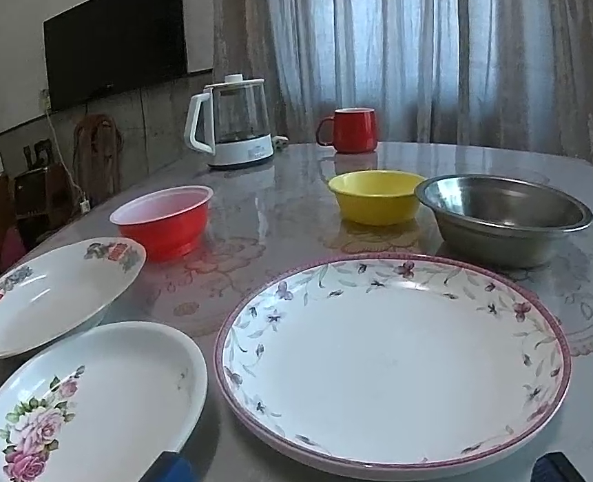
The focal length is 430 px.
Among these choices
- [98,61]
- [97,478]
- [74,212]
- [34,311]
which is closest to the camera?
[97,478]

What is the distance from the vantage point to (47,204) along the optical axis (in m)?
2.27

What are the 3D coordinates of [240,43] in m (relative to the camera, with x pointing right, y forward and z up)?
(-0.297, 1.880, 0.961)

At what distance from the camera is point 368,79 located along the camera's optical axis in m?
1.81

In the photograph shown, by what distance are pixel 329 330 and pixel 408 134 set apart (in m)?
1.78

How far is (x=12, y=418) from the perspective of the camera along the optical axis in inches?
7.60

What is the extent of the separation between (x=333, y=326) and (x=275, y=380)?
56 millimetres

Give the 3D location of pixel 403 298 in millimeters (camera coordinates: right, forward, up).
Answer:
(74, 285, -39)

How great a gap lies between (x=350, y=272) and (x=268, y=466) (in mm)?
161

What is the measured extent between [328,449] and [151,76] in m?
2.26

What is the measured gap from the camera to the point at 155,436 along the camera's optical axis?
0.624ft

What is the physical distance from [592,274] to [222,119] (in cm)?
64.8

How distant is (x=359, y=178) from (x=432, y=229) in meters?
0.12

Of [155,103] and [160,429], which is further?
[155,103]

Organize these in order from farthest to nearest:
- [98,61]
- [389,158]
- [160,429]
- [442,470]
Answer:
[98,61]
[389,158]
[160,429]
[442,470]

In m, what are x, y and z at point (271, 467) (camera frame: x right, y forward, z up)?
(-0.014, 0.179, -0.105)

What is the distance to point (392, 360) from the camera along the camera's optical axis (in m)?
0.23

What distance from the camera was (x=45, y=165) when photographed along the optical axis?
7.654 feet

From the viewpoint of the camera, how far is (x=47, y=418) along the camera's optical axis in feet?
0.67

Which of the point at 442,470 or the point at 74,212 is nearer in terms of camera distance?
the point at 442,470

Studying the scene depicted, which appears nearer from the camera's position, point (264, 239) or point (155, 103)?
point (264, 239)

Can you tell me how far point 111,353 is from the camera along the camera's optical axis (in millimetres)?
255

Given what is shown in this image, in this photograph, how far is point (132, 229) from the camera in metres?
0.39
